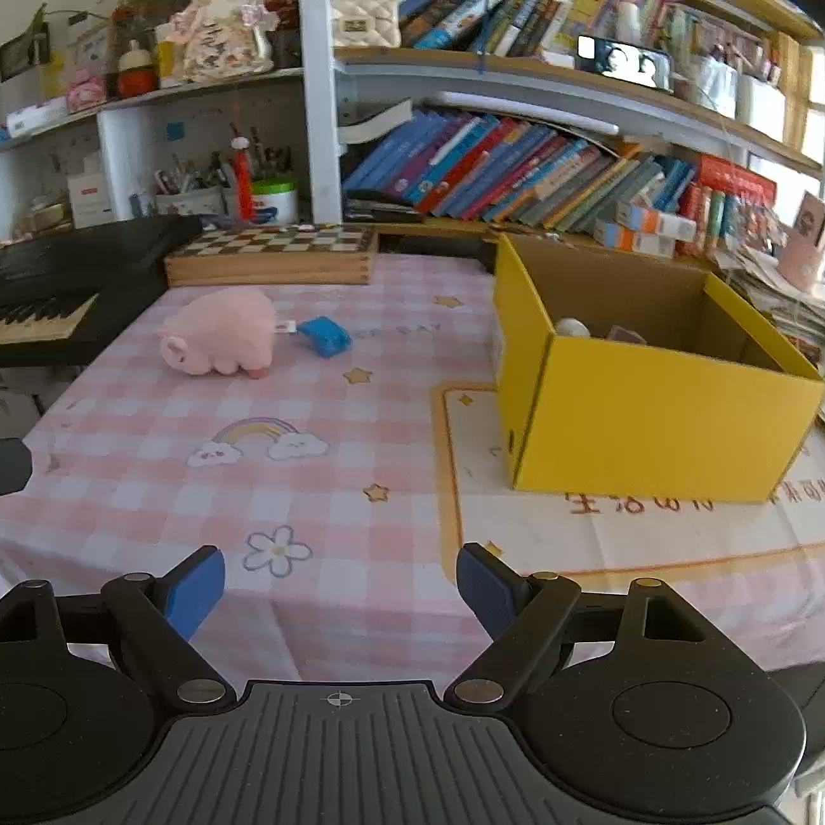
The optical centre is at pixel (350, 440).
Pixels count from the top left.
**Question:** Camera-frame coordinates of the pig (x right, y down, z forward), in mm?
**Answer:** (-102, -82, 382)

